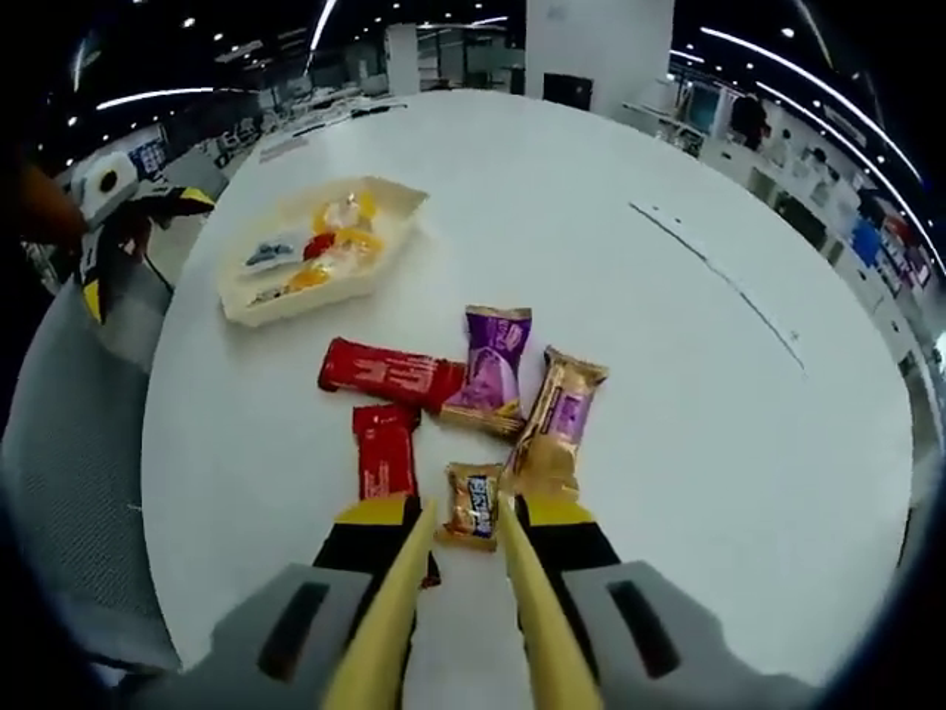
(1) check: width of the red candy near (405,377) < 40mm?
Solution: Yep.
(2) Tell me: the cream hexagonal tray near (277,287) or the red candy near (405,377), which is nearer the camera?
Solution: red candy
(3) Estimate the distance that separates the cream hexagonal tray near (277,287) and the red candy near (405,377). Use mm.
Solution: 156
